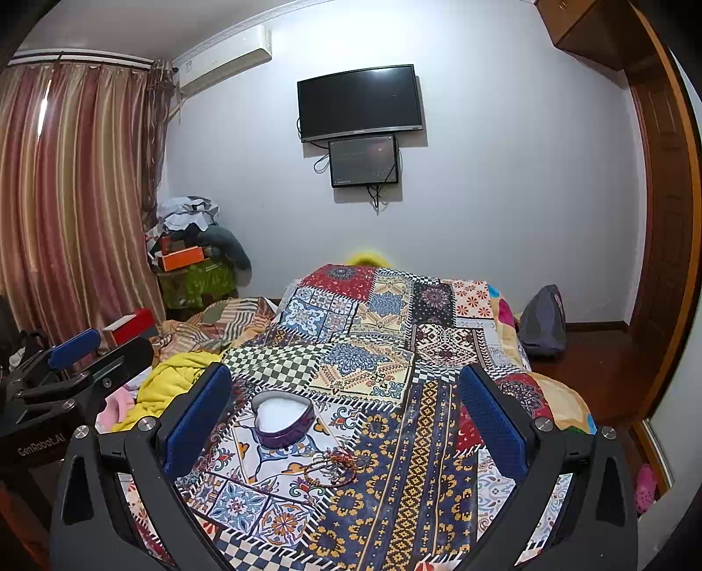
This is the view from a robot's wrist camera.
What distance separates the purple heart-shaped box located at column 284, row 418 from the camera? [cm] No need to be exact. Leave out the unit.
38
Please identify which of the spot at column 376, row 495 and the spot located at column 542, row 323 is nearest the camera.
spot at column 376, row 495
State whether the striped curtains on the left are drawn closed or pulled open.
The striped curtains are drawn almost completely closed, with a small gap of light showing.
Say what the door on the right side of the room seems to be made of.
The door seems to be made of dark brown wood.
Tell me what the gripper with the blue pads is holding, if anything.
The gripper isn't holding anything; its jaws are open and empty.
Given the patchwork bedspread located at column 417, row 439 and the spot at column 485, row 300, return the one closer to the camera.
patchwork bedspread located at column 417, row 439
